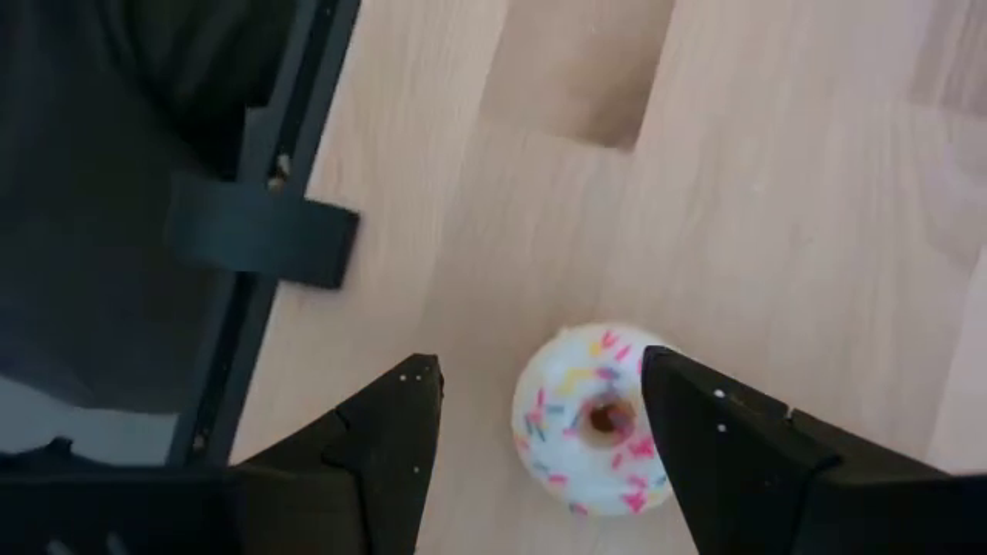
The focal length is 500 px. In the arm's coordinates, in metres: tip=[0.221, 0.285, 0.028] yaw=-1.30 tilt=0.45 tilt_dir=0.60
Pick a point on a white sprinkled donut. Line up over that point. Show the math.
White sprinkled donut: at (594, 417)
Going straight down, the gripper lands at: (549, 357)
Error right in the image ~ 0.011 m
Error up in the image ~ -0.016 m
Image right, in the arm's axes = (cos(yaw), sin(yaw)) = (cos(-1.30), sin(-1.30)) = (0.267, -0.964)
Image up, in the arm's axes = (-sin(yaw), cos(yaw)) = (0.964, 0.267)
Move = error right * image right + error up * image up = 0.011 * (0.267, -0.964) + (-0.016) * (0.964, 0.267) = (-0.012, -0.015) m
Goal = tip + move = (0.221, 0.285) + (-0.012, -0.015) = (0.209, 0.270) m
Distance to move = sqrt((-0.012)**2 + (-0.015)**2) = 0.019 m
Lined up already (within 0.02 m)? 0.019 < 0.02, so yes
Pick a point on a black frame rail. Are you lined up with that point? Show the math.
Black frame rail: at (272, 232)
Going straight down, the gripper lands at: (549, 357)
Error right in the image ~ -0.080 m
Error up in the image ~ 0.035 m
Image right, in the arm's axes = (cos(yaw), sin(yaw)) = (cos(-1.30), sin(-1.30)) = (0.267, -0.964)
Image up, in the arm's axes = (-sin(yaw), cos(yaw)) = (0.964, 0.267)
Move = error right * image right + error up * image up = -0.080 * (0.267, -0.964) + 0.035 * (0.964, 0.267) = (0.012, 0.086) m
Goal = tip + move = (0.221, 0.285) + (0.012, 0.086) = (0.233, 0.371) m
Distance to move = sqrt(0.012**2 + 0.086**2) = 0.087 m
Lined up (within 0.02 m)? 0.087 >= 0.02, so no
